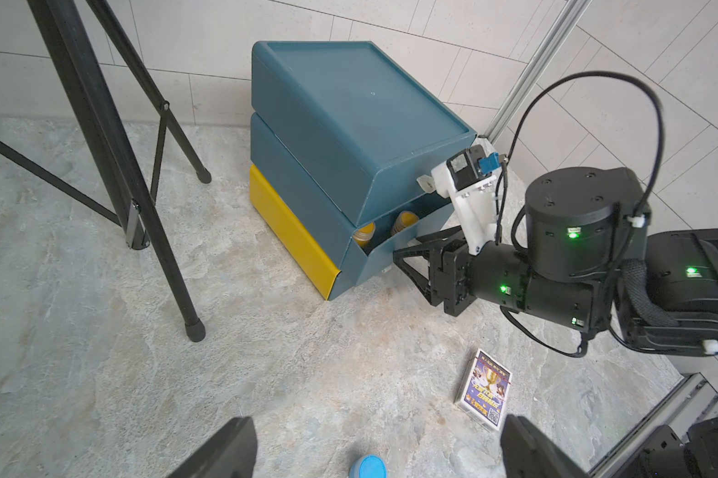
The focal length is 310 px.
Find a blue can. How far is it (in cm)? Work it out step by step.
Pixel: (366, 470)
Opposite edges: (349, 475), (386, 475)
Size in the image = 386 - 349 = 37 px
True size ≈ 3.8 cm
Distance from the camera = focal length × true size / size in the image = 310 × 3.8 / 37 = 31.8 cm
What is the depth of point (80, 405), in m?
0.282
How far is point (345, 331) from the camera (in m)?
0.409
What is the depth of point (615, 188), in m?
0.213
